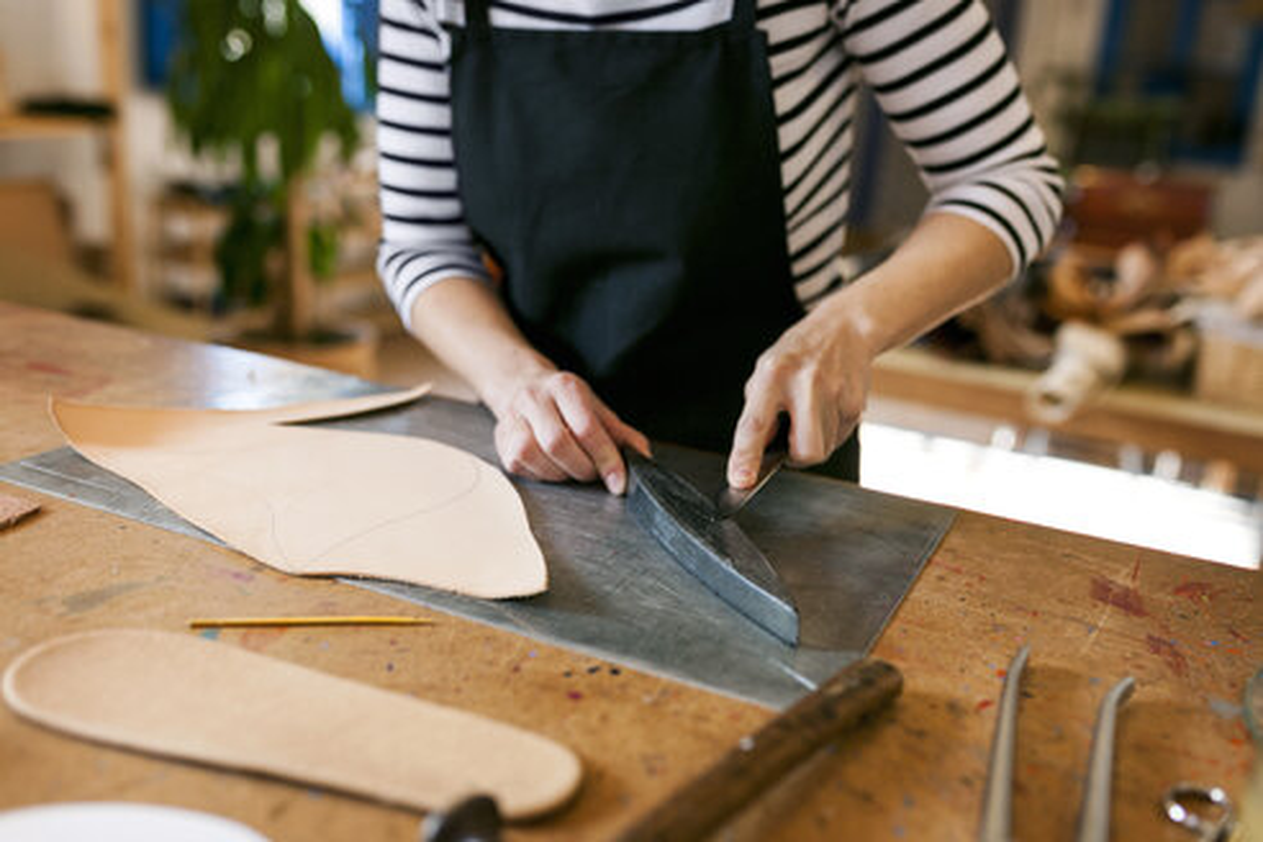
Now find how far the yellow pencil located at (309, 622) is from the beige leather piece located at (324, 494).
around 14.1 cm
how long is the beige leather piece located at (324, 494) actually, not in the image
around 28.7 cm
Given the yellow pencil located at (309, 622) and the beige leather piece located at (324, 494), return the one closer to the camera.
the yellow pencil
